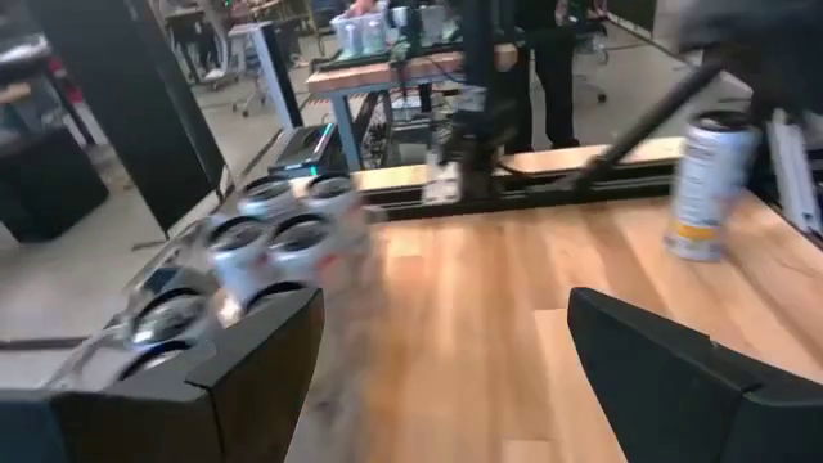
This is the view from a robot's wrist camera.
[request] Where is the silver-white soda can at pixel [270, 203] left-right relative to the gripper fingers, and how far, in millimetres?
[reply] left by 148 millimeters
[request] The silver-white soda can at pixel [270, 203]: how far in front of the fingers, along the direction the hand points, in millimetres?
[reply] 287 millimeters
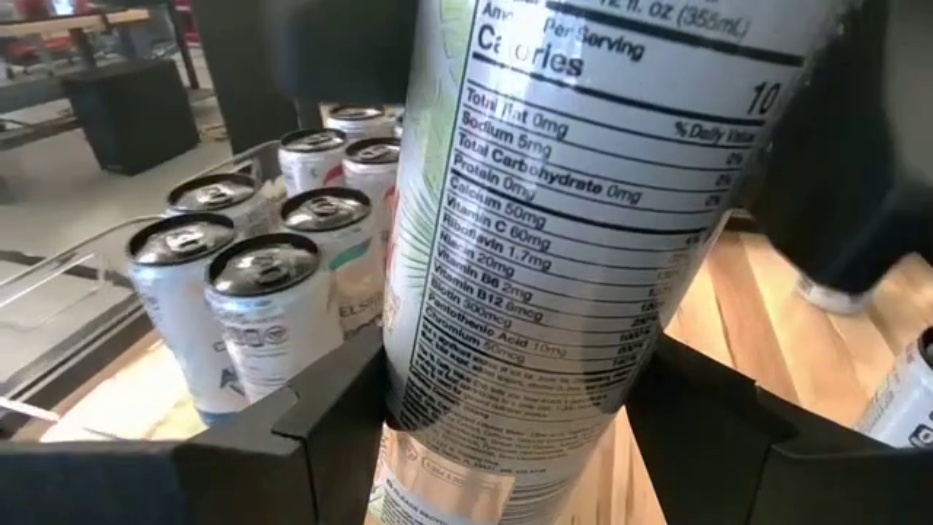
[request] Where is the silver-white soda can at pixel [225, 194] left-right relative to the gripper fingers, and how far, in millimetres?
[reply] left by 158 millimeters
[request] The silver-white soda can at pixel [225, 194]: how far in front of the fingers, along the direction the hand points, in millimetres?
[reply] 183 millimeters
